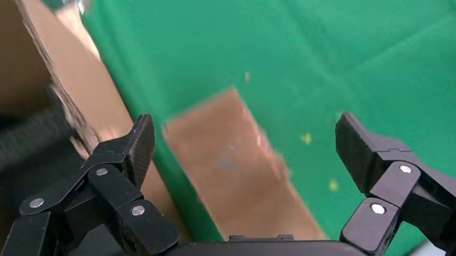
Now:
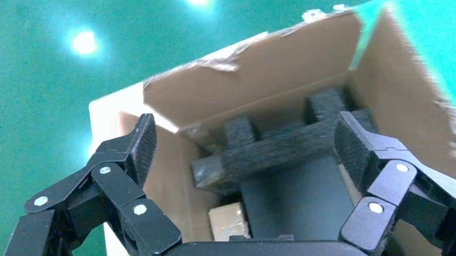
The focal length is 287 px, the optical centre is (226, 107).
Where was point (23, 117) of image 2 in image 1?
out of view
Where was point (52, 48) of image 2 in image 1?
out of view
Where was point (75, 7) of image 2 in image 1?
out of view
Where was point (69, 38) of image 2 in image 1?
out of view
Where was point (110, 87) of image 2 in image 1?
out of view
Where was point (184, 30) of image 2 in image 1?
out of view
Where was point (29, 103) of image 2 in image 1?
out of view
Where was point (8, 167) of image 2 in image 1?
out of view
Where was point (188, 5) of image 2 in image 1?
out of view
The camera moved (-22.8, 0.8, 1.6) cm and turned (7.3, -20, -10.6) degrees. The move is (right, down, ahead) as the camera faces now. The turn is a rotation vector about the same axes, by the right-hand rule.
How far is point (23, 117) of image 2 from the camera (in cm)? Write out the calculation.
In image 1: out of view, so can't triangulate
Depth ≈ 54.2 cm
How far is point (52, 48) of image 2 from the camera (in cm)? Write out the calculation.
In image 1: out of view, so can't triangulate
Depth ≈ 56.2 cm
